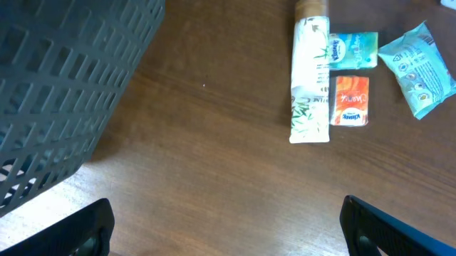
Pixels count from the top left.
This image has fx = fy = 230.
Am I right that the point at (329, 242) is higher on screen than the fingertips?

No

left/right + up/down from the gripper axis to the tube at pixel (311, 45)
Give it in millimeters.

116mm to the right; 34mm up

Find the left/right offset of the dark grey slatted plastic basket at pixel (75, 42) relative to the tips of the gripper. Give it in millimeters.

133mm to the left

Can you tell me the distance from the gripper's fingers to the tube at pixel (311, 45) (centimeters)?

Around 30.2cm

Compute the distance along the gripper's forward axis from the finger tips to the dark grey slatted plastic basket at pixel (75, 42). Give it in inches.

Around 5.5in

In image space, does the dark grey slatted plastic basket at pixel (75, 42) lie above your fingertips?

Yes

